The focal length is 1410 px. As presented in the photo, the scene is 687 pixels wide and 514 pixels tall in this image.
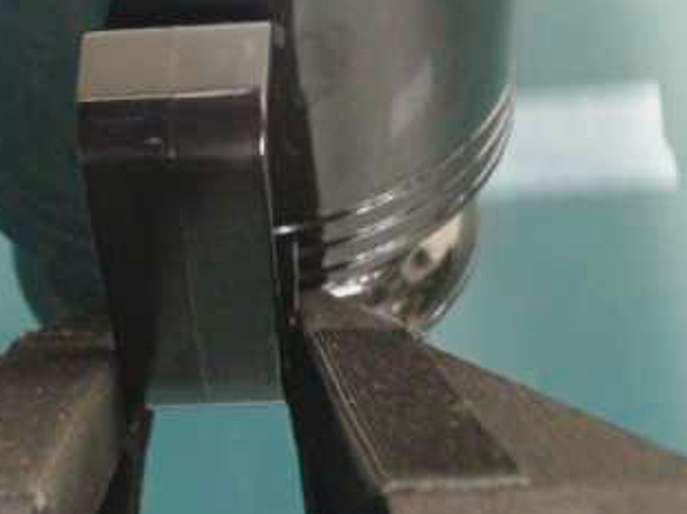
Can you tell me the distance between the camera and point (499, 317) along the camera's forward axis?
0.237 m

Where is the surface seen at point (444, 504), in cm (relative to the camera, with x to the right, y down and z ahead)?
(0.6, 1.5, 8.4)

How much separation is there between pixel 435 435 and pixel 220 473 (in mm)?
137

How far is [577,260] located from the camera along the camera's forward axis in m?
0.240

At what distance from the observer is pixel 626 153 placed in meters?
0.246

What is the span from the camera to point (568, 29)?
0.834 feet

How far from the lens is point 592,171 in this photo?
0.245 m

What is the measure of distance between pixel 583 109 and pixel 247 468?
0.085 meters

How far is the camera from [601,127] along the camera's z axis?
0.813ft

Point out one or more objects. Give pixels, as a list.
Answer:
- cup holder (413, 63)

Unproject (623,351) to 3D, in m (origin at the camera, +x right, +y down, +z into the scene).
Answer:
(0.046, 0.015, 0.235)

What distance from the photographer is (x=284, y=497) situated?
0.229 m

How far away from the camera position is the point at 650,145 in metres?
0.246
